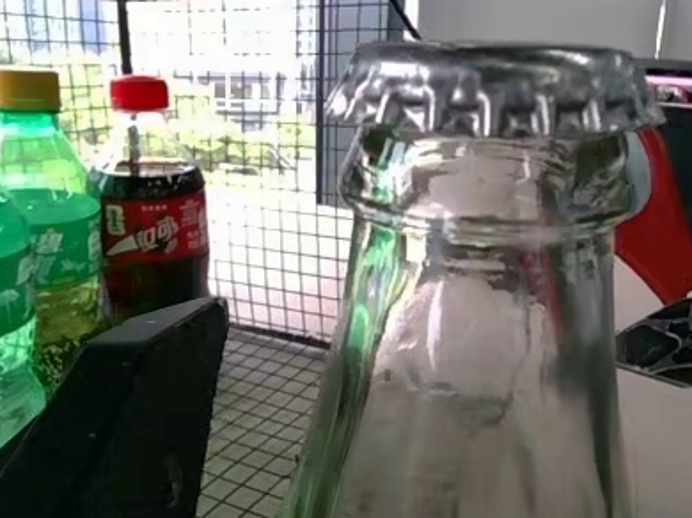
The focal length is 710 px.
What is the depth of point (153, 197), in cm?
35.2
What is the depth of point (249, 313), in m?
0.432
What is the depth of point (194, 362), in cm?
8.7
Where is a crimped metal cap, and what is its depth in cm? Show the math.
Location: (460, 91)
Endpoints: (334, 88), (648, 93)
Size in pixels = √((648 − 334)² + (93 − 88)²) = 314 px
Actual size ≈ 3.9 cm
Depth = focal length × actual size ÷ size in pixels = 710 × 3.9 ÷ 314 = 8.8 cm
